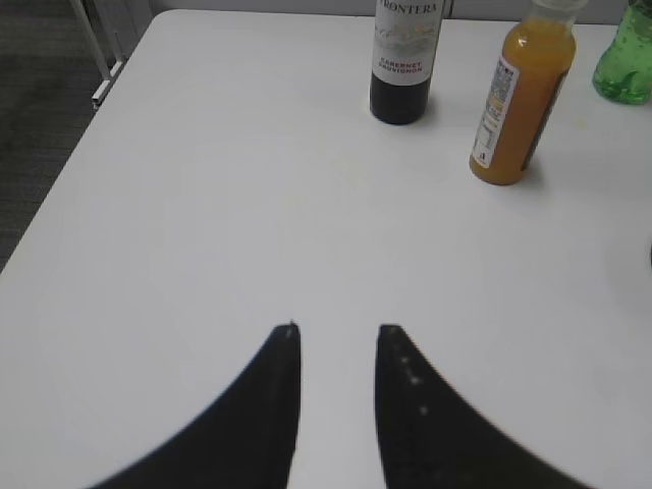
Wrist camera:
For the spot at (590, 21) versus the spot at (60, 249), the deeper object is the spot at (590, 21).
Of the spot at (584, 283) and the spot at (9, 172), the more remote from the camera is the spot at (9, 172).
Seen from the camera, the spot at (34, 83) lies at a depth of 1849 mm.
The range from the camera to the spot at (611, 124) is 516 mm.
In this image, the depth of the spot at (631, 261) is roughly 408 mm.
The distance from the spot at (9, 172) to the spot at (590, 21) is 1584 mm.
Measured in 3D, the distance from the spot at (611, 124) to the spot at (631, 261) is 177 mm.
